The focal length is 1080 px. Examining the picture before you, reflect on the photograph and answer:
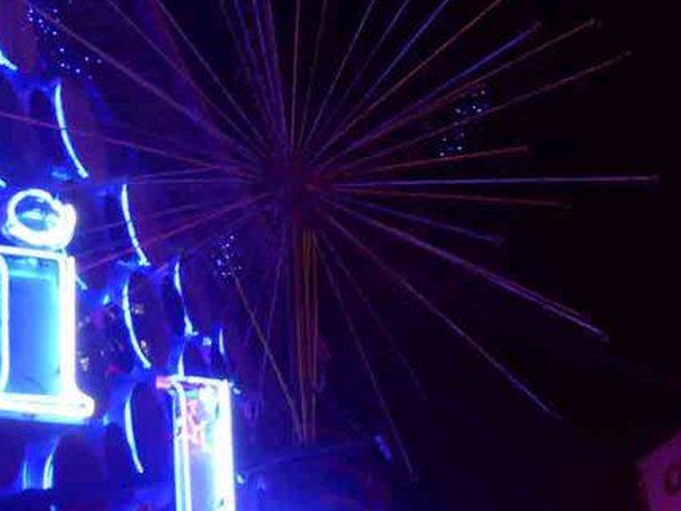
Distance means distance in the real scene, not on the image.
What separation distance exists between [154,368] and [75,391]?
17.9 ft

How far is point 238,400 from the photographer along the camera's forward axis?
13896mm

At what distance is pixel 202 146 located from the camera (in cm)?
1545

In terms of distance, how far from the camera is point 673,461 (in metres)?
17.6

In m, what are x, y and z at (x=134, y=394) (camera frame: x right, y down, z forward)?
(-2.26, 1.55, 12.11)

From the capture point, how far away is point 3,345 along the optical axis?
7.50 metres

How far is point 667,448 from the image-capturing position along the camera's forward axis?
58.8 feet

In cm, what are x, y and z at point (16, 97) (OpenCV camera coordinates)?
(-322, -154, 1152)

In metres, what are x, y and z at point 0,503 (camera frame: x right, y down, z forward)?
(-2.19, 1.62, 7.10)

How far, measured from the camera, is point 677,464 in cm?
1744

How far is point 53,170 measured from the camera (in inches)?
472

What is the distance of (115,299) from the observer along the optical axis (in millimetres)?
12499

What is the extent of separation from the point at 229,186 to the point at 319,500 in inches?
203

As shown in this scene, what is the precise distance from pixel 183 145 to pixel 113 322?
3318mm

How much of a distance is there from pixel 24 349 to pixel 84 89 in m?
6.60

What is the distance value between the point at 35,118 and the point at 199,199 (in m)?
4.17

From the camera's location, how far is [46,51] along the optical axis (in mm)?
12756
